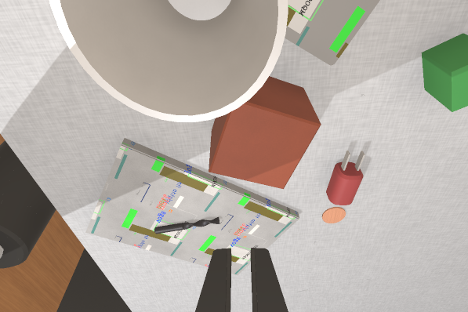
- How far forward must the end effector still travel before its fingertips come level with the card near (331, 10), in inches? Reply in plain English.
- The gripper's remaining advance to be level with the card near (331, 10) is 5.1 inches.
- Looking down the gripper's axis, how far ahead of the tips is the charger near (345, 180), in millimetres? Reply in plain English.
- Along the tool axis, the charger near (345, 180) sits beyond the tool tip by 104 millimetres.
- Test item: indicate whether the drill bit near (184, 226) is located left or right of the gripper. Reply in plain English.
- From the hand's current position, the drill bit near (184, 226) is to the left.
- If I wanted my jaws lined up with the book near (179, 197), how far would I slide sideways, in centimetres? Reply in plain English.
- The horizontal offset in the image from the tool tip to the book near (179, 197) is 5.8 centimetres to the left.
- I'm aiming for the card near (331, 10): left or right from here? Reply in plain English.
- To reach the card near (331, 10), the hand has to go right.
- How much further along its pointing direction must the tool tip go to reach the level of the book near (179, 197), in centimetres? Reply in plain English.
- Ignoring sideways offset, the book near (179, 197) is ahead of the fingertips along the tool axis by 11.3 centimetres.
